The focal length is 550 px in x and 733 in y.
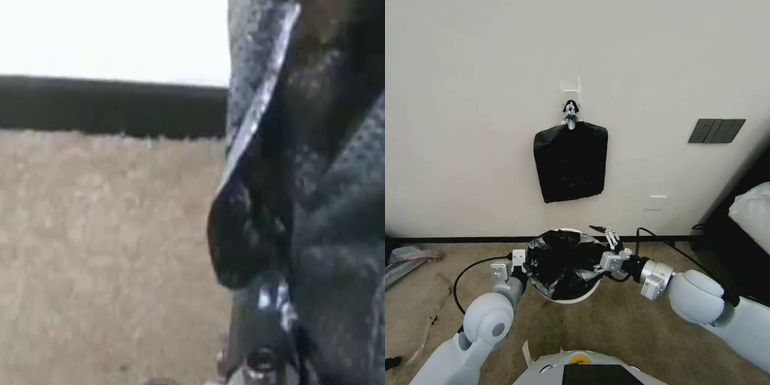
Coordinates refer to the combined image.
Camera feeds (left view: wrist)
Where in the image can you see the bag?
(366,234)

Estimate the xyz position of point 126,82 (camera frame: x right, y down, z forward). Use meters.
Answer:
(-0.065, -0.084, 0.575)

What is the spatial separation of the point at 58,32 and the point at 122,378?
24.8cm

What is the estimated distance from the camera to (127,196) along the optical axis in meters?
0.58

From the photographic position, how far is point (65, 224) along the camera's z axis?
22.05 inches

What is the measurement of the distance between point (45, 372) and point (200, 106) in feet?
0.81

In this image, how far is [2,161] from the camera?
592 millimetres

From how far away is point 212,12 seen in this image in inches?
20.33

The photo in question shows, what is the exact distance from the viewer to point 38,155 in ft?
1.95

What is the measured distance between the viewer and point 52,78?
57.2cm

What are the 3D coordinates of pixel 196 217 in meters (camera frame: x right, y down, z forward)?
(0.007, 0.019, 0.568)

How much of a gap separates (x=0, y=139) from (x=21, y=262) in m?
0.12

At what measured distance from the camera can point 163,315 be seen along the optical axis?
51.8 cm

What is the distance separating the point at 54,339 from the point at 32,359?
0.02 m

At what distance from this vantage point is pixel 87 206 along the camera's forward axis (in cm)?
57.1
